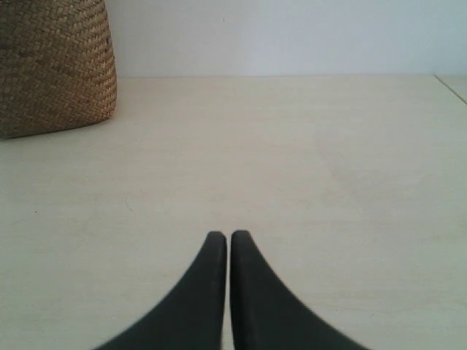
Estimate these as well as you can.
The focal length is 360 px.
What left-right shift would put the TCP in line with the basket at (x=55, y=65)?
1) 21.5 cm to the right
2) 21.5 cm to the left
2
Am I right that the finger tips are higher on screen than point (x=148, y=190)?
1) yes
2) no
2
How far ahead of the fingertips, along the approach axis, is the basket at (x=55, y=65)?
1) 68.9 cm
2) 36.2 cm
2
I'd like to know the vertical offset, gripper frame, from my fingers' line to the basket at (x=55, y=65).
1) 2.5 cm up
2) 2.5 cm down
1
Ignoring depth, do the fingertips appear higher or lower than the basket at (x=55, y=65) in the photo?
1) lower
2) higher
1
